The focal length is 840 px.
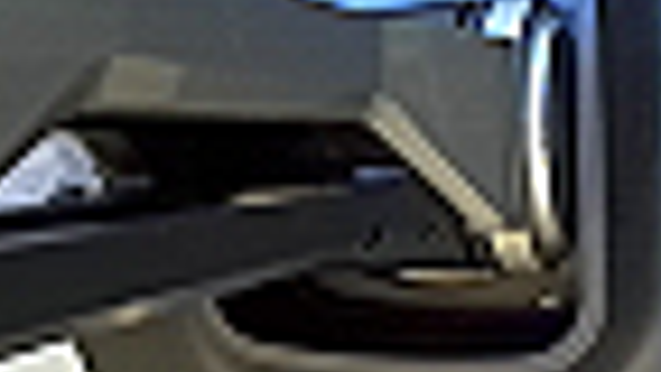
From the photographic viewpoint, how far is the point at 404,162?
0.281 meters

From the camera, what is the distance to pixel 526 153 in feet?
1.023

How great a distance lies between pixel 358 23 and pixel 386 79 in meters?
0.020

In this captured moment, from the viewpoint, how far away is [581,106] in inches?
13.60

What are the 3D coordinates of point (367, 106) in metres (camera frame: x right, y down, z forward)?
(0.012, -0.023, 0.252)

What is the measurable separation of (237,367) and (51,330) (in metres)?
0.325

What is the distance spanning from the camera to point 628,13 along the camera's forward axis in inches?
14.40

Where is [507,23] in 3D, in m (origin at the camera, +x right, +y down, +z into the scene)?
(0.069, -0.064, 0.322)

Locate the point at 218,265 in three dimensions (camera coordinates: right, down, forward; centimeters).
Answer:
(-2.6, 1.9, 21.1)

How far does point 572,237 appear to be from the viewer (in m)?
0.348

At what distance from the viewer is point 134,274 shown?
0.613 ft

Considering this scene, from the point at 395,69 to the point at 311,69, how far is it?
1.67 inches

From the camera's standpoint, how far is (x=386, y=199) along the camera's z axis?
27.6cm

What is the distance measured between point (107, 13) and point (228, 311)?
0.321 m

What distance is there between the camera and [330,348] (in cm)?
42.6

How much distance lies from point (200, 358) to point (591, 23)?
0.952 ft

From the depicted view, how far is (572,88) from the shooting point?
343mm
